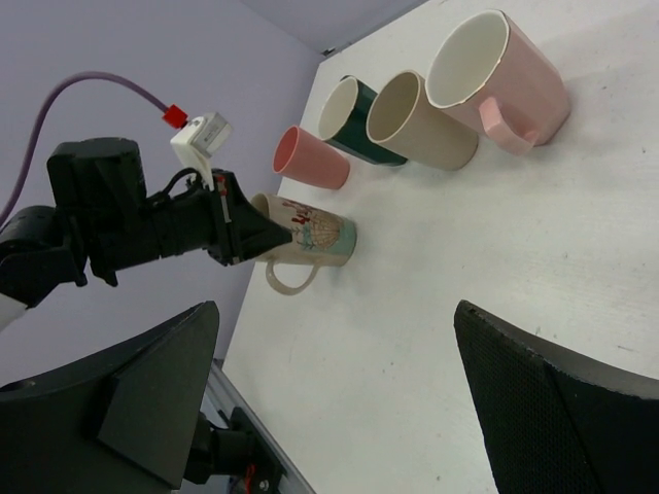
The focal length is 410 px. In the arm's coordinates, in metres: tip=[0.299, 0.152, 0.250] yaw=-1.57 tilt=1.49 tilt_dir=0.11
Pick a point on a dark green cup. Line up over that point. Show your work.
Dark green cup: pixel (342, 128)
Going straight down, the gripper lands at: (622, 390)
Offset right in the picture ≈ -0.145 m
Offset up in the picture ≈ 0.306 m
Picture right, in the arm's axes = (cos(yaw), sin(yaw)) = (cos(-1.57), sin(-1.57)) = (0.001, -1.000)
Picture up, in the arm's axes = (-sin(yaw), cos(yaw)) = (1.000, 0.001)
Move = offset right × picture right + offset up × picture up = -0.145 × (0.001, -1.000) + 0.306 × (1.000, 0.001) = (0.306, 0.145) m
Target = tip + move = (0.299, 0.152) + (0.306, 0.145) = (0.605, 0.297) m
Length of the move = √(0.306² + 0.145²) = 0.339 m
Already lined up (within 0.02 m)? 0.339 ≥ 0.02, so no
